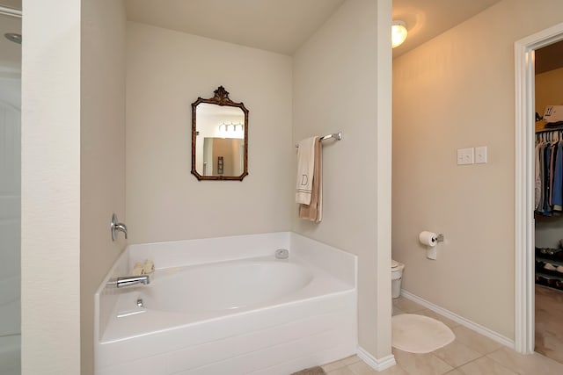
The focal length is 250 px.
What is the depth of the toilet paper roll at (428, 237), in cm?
213.3
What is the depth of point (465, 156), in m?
1.981
